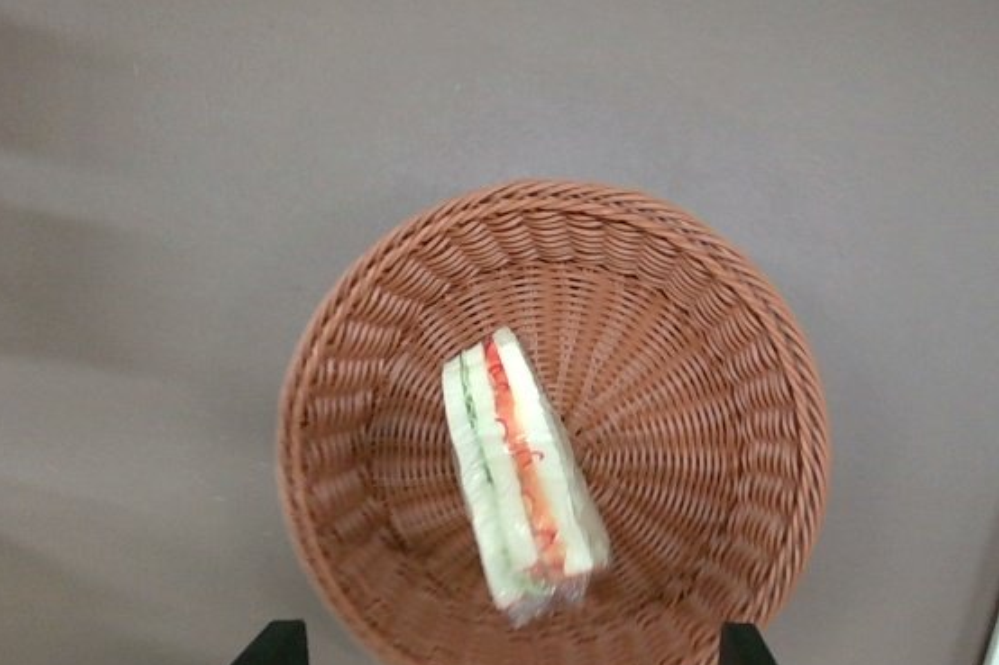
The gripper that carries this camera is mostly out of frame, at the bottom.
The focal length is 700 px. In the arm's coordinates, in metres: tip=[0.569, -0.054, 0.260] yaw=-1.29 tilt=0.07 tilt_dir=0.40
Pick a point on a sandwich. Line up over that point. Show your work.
Sandwich: at (516, 478)
Going straight down, the gripper lands at: (545, 493)
Offset right in the picture ≈ -0.014 m
Offset up in the picture ≈ 0.006 m
Picture right, in the arm's axes = (cos(yaw), sin(yaw)) = (cos(-1.29), sin(-1.29)) = (0.277, -0.961)
Picture up, in the arm's axes = (-sin(yaw), cos(yaw)) = (0.961, 0.277)
Move = offset right * picture right + offset up * picture up = -0.014 * (0.277, -0.961) + 0.006 * (0.961, 0.277) = (0.002, 0.015) m
Target = tip + move = (0.569, -0.054) + (0.002, 0.015) = (0.571, -0.039) m
Distance to move = sqrt(0.002^2 + 0.015^2) = 0.015 m
Already lined up (within 0.02 m)? 0.015 < 0.02, so yes
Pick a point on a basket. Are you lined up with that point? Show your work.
Basket: at (711, 382)
Going straight down, the gripper lands at: (545, 493)
Offset right in the picture ≈ 0.092 m
Offset up in the picture ≈ 0.044 m
Picture right, in the arm's axes = (cos(yaw), sin(yaw)) = (cos(-1.29), sin(-1.29)) = (0.277, -0.961)
Picture up, in the arm's axes = (-sin(yaw), cos(yaw)) = (0.961, 0.277)
Move = offset right * picture right + offset up * picture up = 0.092 * (0.277, -0.961) + 0.044 * (0.961, 0.277) = (0.068, -0.076) m
Target = tip + move = (0.569, -0.054) + (0.068, -0.076) = (0.637, -0.130) m
Distance to move = sqrt(0.068^2 + (-0.076)^2) = 0.102 m
Lined up (within 0.02 m)? 0.102 >= 0.02, so no
